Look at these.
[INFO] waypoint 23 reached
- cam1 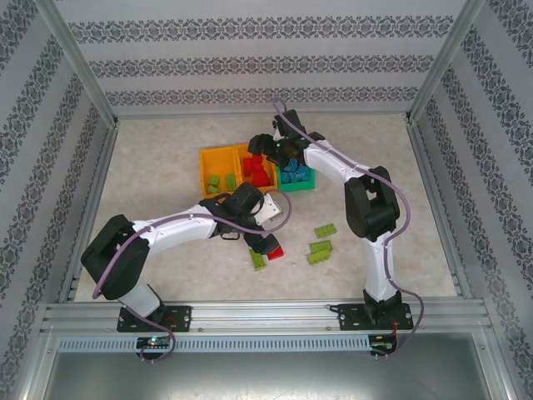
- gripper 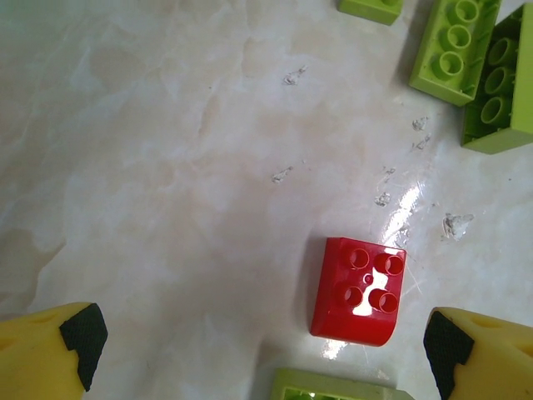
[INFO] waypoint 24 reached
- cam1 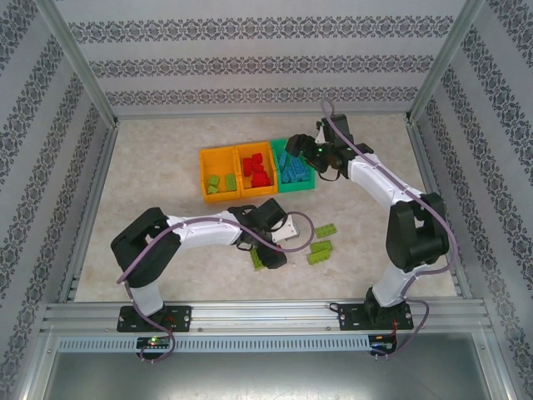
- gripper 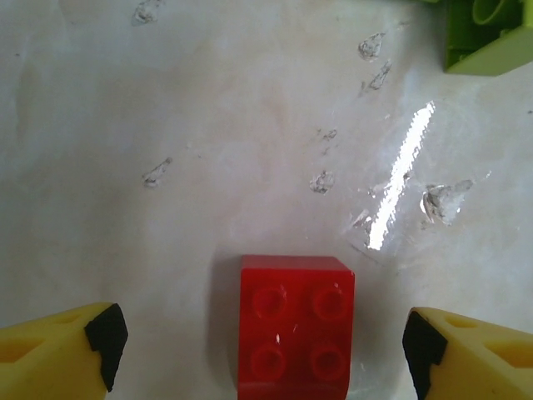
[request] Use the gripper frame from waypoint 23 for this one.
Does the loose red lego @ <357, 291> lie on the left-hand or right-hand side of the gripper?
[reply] right
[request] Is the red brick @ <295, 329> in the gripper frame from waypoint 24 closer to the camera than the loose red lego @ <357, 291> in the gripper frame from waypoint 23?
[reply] yes
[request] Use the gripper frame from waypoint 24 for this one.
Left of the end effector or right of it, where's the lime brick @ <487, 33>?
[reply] right
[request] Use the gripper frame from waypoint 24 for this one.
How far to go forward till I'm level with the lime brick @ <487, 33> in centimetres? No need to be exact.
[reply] approximately 4 centimetres
